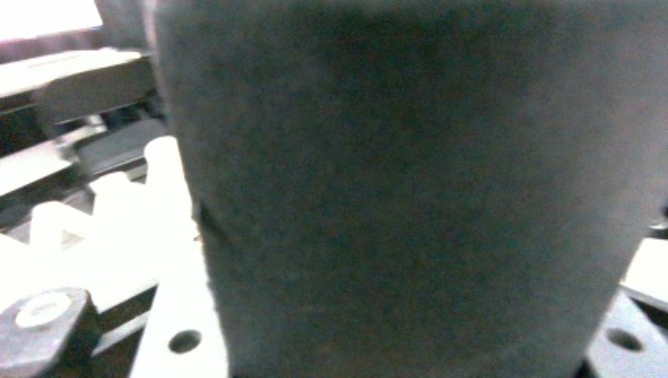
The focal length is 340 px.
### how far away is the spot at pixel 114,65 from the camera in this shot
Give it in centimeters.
129 centimeters

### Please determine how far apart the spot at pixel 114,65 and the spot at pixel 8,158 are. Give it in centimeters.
79 centimeters

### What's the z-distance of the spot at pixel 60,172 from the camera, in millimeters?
1454 millimeters

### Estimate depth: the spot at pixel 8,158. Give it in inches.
61 inches

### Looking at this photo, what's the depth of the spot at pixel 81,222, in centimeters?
35 centimeters

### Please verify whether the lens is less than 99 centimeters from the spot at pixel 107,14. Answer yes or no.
No

